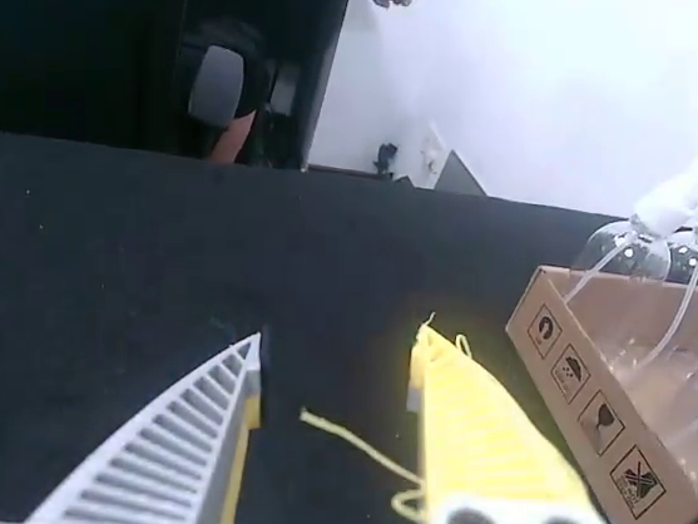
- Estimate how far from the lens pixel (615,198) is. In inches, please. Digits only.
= 41.7
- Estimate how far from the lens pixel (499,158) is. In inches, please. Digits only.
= 57.5
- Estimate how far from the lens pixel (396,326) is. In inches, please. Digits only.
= 14.2
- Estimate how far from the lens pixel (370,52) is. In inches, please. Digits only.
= 79.2
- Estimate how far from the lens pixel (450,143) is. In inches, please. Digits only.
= 68.8
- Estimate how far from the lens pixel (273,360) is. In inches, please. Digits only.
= 12.1
